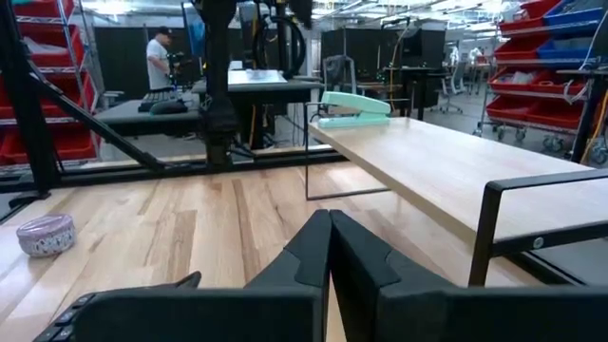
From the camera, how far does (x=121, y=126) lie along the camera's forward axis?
111.0 centimetres

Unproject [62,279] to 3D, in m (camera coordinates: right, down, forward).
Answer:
(-0.317, 0.143, 0.403)

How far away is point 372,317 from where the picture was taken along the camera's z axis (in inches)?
2.47

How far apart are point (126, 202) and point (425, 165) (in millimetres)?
602

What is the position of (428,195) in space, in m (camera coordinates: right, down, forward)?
(0.099, 0.018, 0.241)

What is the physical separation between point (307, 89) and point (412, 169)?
0.945 metres

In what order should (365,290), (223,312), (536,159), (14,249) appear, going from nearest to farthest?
(223,312)
(365,290)
(536,159)
(14,249)

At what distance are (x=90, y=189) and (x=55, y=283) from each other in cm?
40.4

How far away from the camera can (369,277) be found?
0.063 meters

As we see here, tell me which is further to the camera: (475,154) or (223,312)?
(475,154)

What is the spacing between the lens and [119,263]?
434 millimetres

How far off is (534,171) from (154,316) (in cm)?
35.1

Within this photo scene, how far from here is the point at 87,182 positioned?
0.749 metres

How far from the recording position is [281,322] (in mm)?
35

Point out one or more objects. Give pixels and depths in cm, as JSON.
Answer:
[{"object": "plank", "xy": [446, 171], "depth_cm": 29.6}, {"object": "stapler", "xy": [353, 104], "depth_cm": 51.6}]

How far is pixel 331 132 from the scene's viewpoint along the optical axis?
1.543 feet

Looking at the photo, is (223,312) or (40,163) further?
(40,163)

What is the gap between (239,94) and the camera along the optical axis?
44.59 inches
